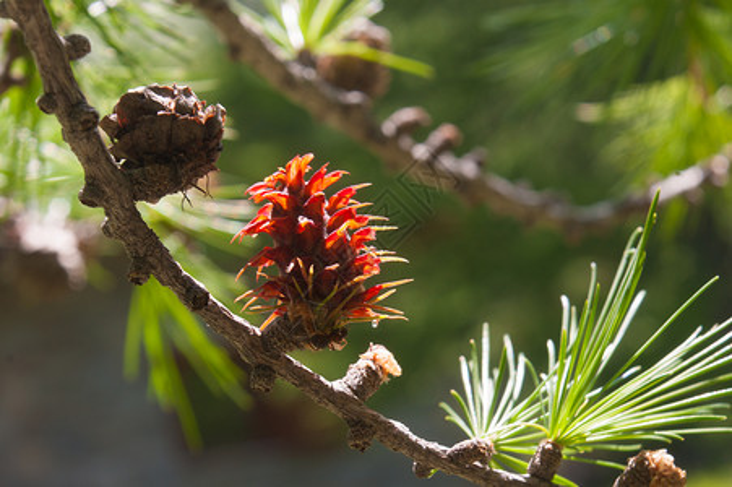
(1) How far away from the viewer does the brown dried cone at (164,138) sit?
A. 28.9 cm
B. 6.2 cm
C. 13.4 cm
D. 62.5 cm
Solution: C
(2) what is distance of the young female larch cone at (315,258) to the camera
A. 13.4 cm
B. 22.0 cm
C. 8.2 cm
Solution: A
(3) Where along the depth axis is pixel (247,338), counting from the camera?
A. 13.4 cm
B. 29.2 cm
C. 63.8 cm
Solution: A
